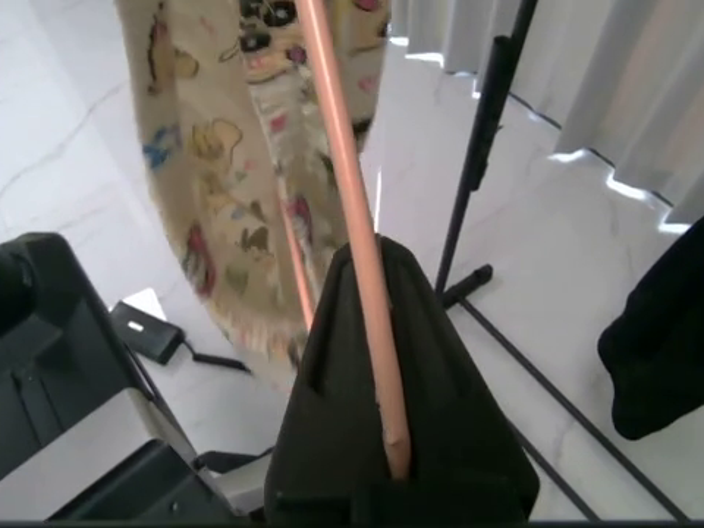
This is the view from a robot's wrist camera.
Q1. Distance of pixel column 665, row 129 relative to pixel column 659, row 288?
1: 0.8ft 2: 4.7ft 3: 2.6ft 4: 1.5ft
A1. 3

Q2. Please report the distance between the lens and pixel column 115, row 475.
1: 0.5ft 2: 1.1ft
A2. 2

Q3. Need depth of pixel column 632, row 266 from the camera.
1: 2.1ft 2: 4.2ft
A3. 2

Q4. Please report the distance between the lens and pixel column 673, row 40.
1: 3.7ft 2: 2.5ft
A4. 1

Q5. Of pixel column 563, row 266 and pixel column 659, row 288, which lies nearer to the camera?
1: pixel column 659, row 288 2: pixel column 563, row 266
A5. 1

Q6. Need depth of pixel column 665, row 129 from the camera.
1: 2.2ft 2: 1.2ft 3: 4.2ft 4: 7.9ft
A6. 3

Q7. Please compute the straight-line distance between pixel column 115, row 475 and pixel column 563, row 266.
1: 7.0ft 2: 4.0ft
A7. 2

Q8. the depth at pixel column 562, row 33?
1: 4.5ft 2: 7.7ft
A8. 1

